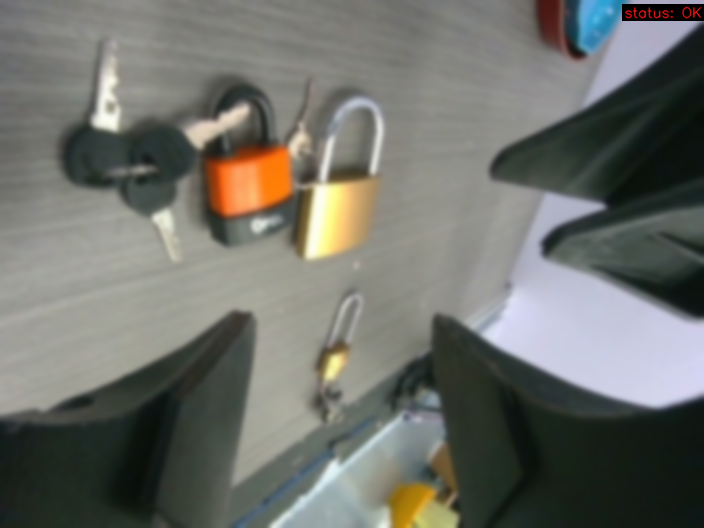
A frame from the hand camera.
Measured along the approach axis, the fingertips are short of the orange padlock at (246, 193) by 7.6 cm.
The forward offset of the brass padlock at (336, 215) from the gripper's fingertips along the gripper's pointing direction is 11.8 cm.
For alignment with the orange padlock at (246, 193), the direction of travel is left.
